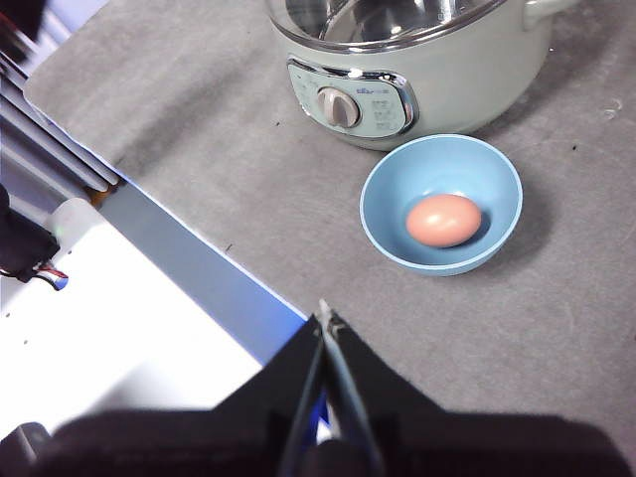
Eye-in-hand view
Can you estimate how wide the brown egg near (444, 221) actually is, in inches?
~1.7 in
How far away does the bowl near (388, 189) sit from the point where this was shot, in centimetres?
~38.4 cm
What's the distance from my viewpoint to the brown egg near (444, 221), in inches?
~14.0 in
